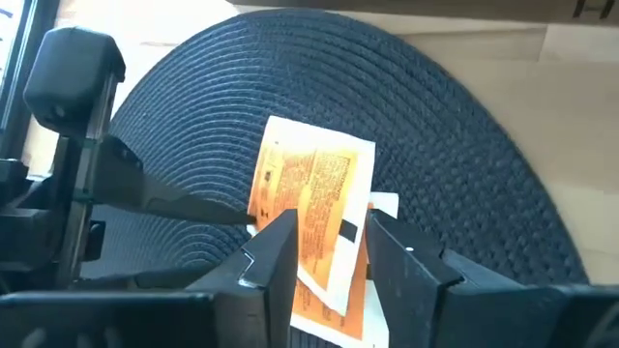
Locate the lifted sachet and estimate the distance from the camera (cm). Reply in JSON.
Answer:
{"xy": [314, 197], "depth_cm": 14.1}

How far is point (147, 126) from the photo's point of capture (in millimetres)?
252

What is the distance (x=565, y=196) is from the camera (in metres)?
0.107

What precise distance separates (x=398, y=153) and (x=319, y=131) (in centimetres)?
4.0

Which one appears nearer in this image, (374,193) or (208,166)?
(374,193)

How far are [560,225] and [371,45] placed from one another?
0.107 m

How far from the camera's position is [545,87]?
0.114 metres

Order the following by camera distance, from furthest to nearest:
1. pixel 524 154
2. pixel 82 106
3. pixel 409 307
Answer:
pixel 82 106 > pixel 524 154 > pixel 409 307

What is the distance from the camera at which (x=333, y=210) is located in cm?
13.5

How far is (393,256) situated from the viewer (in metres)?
0.082

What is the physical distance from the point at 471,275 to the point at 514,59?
9.9 centimetres

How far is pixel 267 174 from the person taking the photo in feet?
0.527

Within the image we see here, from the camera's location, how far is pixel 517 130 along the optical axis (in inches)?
4.62

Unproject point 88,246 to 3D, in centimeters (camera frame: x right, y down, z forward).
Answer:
(-11.3, 3.8, 16.1)

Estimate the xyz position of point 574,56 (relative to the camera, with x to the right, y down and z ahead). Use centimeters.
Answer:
(9.5, -4.1, 11.1)

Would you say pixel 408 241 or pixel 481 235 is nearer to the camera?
pixel 408 241

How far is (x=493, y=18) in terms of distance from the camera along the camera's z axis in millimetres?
125

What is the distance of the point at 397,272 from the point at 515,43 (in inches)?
4.10
